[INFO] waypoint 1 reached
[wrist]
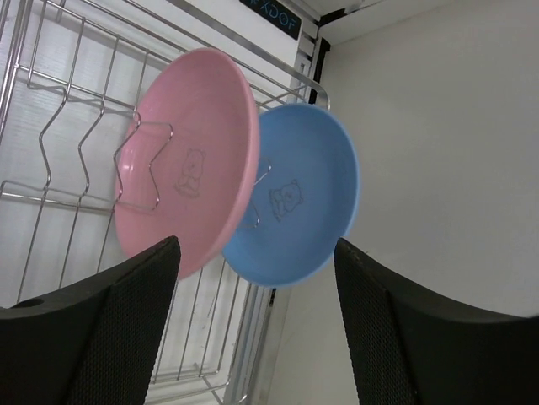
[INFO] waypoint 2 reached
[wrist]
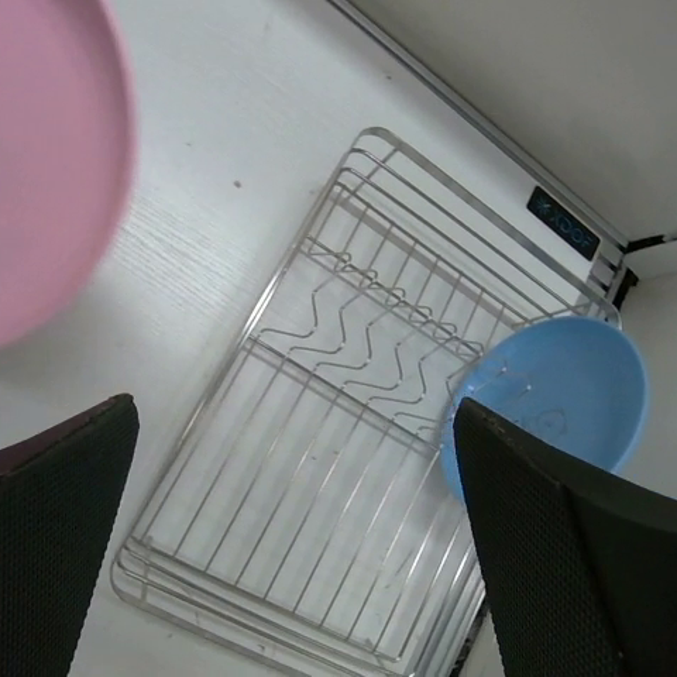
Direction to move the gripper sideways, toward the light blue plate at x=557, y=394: right.
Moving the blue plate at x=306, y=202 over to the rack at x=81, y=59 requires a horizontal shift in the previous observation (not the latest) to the left.
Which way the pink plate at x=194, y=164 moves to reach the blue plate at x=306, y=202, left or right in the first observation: right.
